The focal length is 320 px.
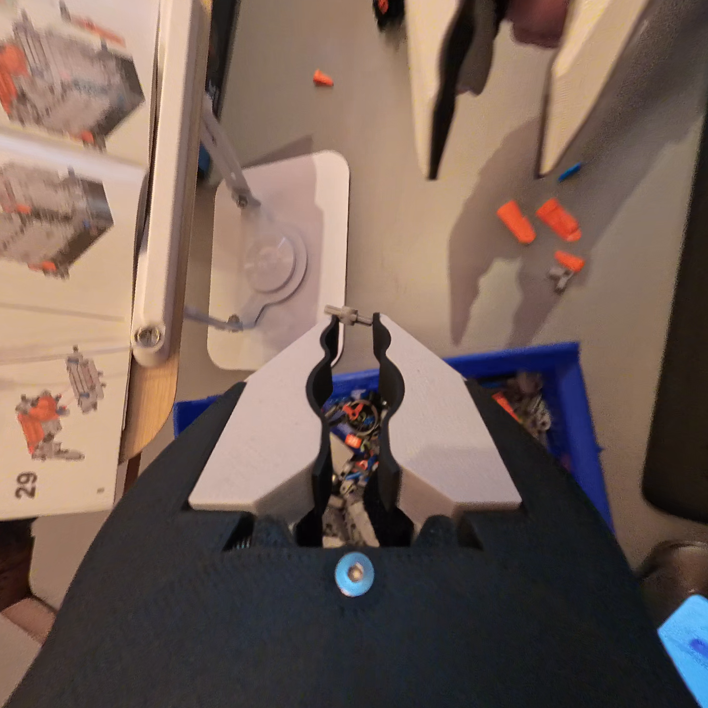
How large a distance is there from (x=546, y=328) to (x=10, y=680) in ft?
2.48

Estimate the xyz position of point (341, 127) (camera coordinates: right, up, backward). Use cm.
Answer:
(-1.3, 23.3, -32.9)

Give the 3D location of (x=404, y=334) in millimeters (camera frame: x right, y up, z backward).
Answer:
(18, 7, -117)

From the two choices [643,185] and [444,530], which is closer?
[444,530]

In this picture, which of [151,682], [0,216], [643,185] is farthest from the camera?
[643,185]

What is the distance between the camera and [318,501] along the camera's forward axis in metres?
0.08

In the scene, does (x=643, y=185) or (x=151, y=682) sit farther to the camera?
(x=643, y=185)

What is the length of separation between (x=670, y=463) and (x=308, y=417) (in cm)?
27.0

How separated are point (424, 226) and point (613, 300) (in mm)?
164

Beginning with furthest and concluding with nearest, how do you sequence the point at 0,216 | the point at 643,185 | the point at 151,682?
the point at 643,185
the point at 0,216
the point at 151,682

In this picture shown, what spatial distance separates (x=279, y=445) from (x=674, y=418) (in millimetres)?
278

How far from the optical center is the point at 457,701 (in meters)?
0.04

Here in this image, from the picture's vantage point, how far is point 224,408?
85 millimetres

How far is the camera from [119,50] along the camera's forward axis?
160 millimetres

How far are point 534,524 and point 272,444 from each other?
0.06m

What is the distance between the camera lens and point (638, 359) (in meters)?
0.24

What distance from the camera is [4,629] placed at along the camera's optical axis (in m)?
0.42

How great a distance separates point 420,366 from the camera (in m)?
0.10

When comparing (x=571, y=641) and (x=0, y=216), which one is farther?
(x=0, y=216)

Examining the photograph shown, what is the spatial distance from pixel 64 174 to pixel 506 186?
0.30m

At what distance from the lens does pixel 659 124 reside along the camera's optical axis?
23.8 centimetres

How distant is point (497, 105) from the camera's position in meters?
0.28

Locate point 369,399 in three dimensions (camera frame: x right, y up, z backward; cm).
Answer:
(1.3, -4.1, -28.5)
